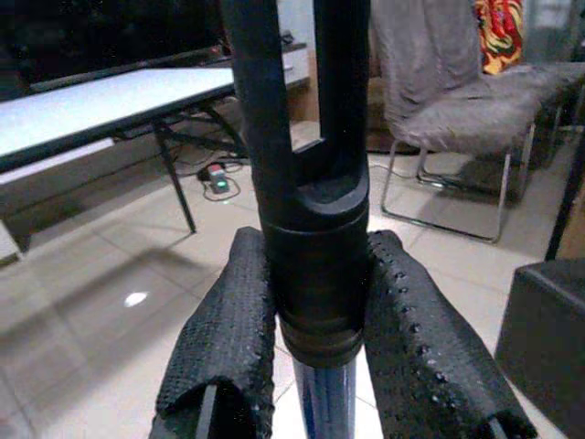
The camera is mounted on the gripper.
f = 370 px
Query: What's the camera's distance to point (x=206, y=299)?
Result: 0.069 meters
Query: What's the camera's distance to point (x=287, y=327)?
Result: 0.088 meters
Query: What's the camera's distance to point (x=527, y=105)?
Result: 1.253 meters
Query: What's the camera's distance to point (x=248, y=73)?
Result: 0.061 meters
